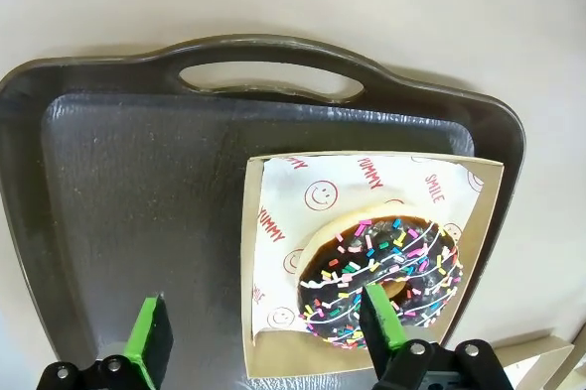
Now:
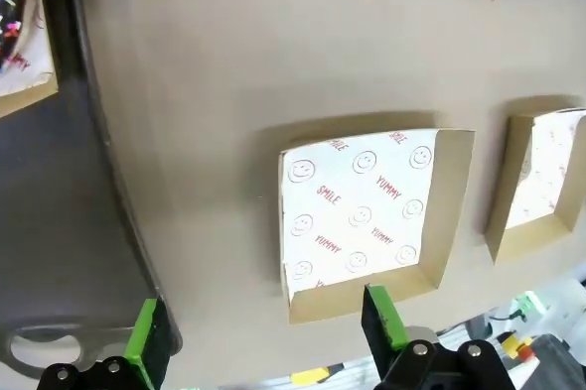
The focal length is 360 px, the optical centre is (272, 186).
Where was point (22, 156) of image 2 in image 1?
hidden
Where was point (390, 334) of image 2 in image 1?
on the gripper
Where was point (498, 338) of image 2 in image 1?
out of view
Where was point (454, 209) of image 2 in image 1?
[542, 381]
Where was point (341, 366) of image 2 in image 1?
out of view
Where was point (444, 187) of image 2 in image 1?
[541, 368]
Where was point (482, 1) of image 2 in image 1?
out of view
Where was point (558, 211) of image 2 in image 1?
[585, 367]
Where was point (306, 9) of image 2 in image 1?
[533, 286]
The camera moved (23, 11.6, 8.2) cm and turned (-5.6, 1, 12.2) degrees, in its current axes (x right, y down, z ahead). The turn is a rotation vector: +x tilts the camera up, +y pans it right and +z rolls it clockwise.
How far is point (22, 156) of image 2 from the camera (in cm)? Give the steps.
Same point in image 1: hidden, so can't triangulate
Depth ≈ 19.0 cm
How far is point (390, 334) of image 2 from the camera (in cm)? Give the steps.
Same point in image 1: it moves with the camera, so can't triangulate
Depth ≈ 10.2 cm
